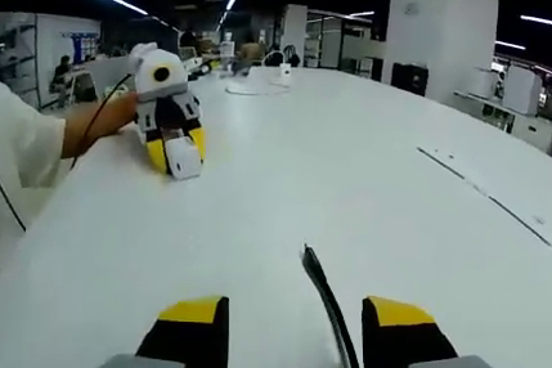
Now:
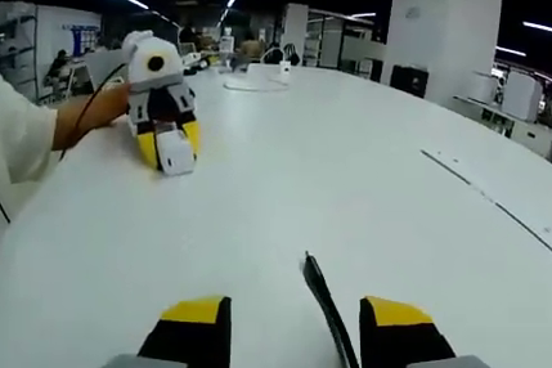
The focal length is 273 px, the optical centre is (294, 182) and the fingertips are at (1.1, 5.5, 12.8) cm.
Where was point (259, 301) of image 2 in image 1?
[261, 300]
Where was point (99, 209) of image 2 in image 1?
[112, 213]
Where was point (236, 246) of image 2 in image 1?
[241, 243]
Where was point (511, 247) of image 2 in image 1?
[506, 240]
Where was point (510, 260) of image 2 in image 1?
[504, 253]
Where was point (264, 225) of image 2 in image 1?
[267, 223]
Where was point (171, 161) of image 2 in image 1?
[180, 166]
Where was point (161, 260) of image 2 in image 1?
[171, 259]
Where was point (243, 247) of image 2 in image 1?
[248, 243]
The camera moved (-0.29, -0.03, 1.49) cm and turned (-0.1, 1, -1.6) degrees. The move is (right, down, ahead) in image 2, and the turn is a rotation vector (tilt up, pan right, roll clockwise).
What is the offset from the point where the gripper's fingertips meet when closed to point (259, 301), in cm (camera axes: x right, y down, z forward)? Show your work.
In image 1: (261, 300)
Lens distortion: small
Corrected for the turn = (261, 300) rotated by (0.1, -1, 1.6) degrees = (253, 299)
Shift in x = 253 − 259 = -6 px, too small to triangulate
Depth ≈ 15.1 cm
Right of the camera ≈ -2.1 cm
Down from the camera ≈ 7.1 cm
From the fingertips = (right, down, depth) − fingertips = (-2.1, 7.1, 15.1) − (1.1, 5.5, 12.8) = (-3.2, 1.6, 2.3) cm
Between the fingers? no
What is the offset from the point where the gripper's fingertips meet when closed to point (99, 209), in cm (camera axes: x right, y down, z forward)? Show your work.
In image 1: (112, 213)
Lens distortion: too large to triangulate
Depth ≈ 20.3 cm
Right of the camera ≈ -18.0 cm
Down from the camera ≈ 2.4 cm
From the fingertips = (right, down, depth) − fingertips = (-18.0, 2.4, 20.3) − (1.1, 5.5, 12.8) = (-19.1, -3.1, 7.5) cm
Between the fingers? no
